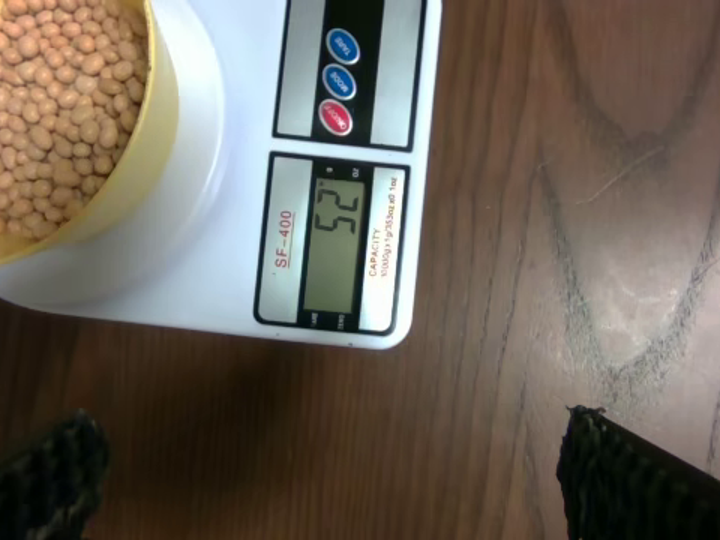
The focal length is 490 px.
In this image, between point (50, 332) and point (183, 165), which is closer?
point (183, 165)

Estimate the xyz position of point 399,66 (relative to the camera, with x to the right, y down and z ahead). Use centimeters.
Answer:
(1.6, -8.4, 20.1)

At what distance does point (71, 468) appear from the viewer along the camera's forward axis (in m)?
0.085

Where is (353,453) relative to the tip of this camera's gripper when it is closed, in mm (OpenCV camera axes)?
(2, 44, 110)

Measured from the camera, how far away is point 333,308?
0.634 ft

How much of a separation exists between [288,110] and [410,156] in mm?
53

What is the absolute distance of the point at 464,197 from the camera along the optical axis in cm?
21.0

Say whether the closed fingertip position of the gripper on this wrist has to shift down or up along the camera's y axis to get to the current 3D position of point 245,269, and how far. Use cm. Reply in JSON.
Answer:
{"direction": "up", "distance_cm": 3.4}

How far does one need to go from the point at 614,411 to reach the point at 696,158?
10.9cm

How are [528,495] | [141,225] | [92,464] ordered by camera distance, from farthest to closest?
1. [528,495]
2. [141,225]
3. [92,464]

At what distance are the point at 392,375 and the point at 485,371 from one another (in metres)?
0.038

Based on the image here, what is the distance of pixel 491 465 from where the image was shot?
0.202 meters

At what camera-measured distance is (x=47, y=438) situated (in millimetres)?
79

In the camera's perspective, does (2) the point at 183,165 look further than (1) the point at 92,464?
Yes

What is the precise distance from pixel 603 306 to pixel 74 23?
0.233 metres

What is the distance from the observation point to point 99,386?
0.700 ft

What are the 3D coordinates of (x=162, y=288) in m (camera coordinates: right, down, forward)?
(-0.080, 0.008, 0.192)

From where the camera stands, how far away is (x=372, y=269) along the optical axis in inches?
7.68

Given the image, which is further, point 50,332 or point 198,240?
point 50,332

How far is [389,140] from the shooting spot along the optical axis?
0.199 metres

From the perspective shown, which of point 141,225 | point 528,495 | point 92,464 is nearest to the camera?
point 92,464

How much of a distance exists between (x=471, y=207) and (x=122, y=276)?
14.5 centimetres

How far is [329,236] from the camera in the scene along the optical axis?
0.640ft

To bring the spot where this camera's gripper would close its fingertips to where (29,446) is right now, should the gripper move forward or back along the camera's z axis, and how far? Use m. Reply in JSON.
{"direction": "back", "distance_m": 0.021}

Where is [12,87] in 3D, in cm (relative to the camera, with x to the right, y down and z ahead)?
(-12.7, -6.7, 17.1)

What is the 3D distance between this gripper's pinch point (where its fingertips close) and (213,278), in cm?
11.5

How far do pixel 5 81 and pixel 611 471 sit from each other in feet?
0.721
